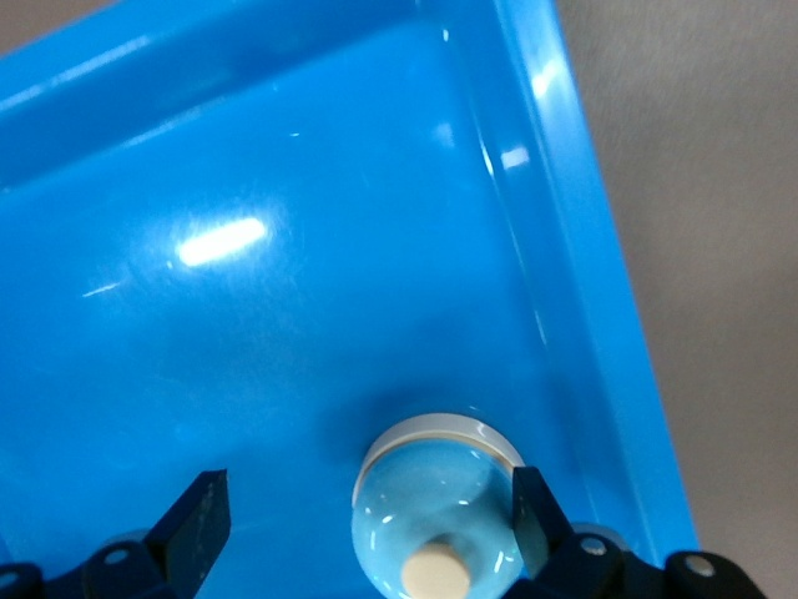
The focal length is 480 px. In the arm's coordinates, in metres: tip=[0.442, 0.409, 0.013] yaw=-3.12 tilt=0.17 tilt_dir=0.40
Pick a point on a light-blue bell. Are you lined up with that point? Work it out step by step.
Light-blue bell: at (437, 512)
Where the gripper would land: (370, 477)
Gap right in the image ~ 0.024 m
Gap up in the image ~ 0.001 m
Image right, in the arm's axes = (cos(yaw), sin(yaw)) = (cos(-3.12), sin(-3.12)) = (-1.000, -0.022)
Image up, in the arm's axes = (-sin(yaw), cos(yaw)) = (0.022, -1.000)
Move = gap right * image right + gap up * image up = 0.024 * (-1.000, -0.022) + 0.001 * (0.022, -1.000) = (-0.024, -0.002) m
Target = tip + move = (0.442, 0.409) + (-0.024, -0.002) = (0.418, 0.407) m
Length of the move = sqrt((-0.024)**2 + (-0.002)**2) = 0.024 m
Lined up (within 0.02 m)? 0.024 >= 0.02, so no
